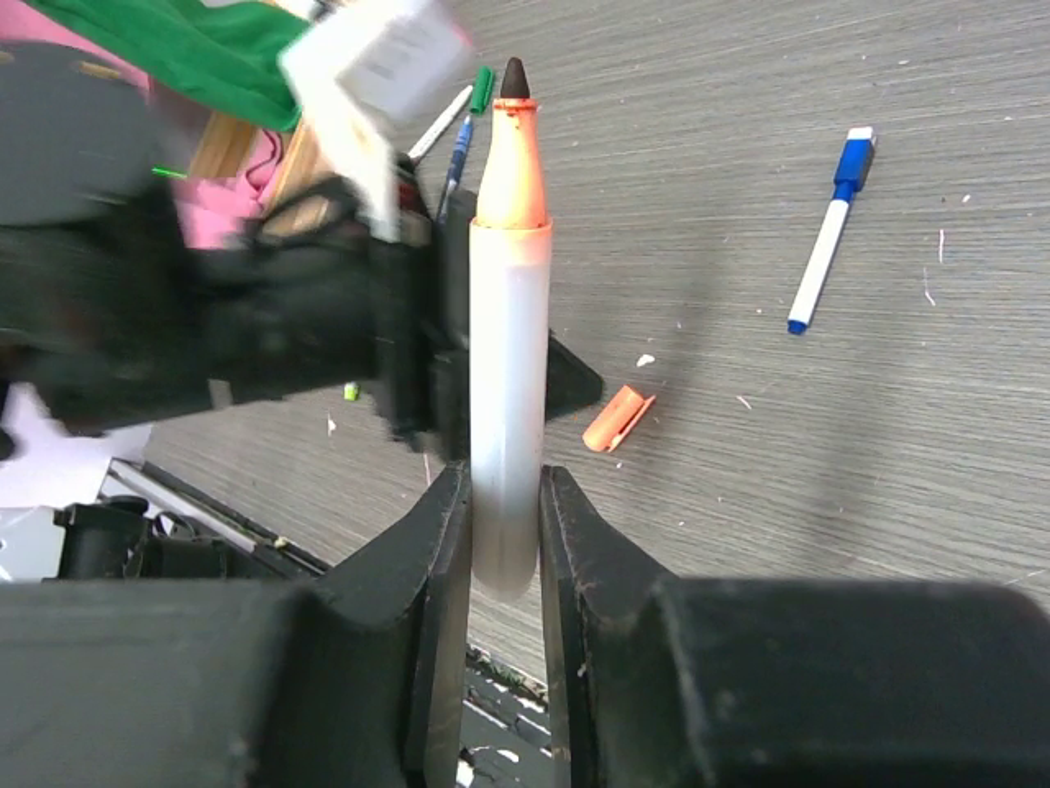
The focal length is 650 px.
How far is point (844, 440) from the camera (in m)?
0.298
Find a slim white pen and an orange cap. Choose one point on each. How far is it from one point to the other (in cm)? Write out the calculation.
Slim white pen: at (858, 151), depth ≈ 32.0 cm
Orange cap: at (629, 406), depth ≈ 34.9 cm
Difference across the image ≈ 16.9 cm
Depth difference = 34.9 − 32.0 = 2.9 cm
Distance = √(difference across the image² + depth difference²) = √(16.9² + 2.9²) = 17.1 cm
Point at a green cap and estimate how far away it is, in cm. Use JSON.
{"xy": [483, 86], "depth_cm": 53.1}
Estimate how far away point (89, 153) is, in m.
0.138
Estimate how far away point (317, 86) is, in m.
0.192
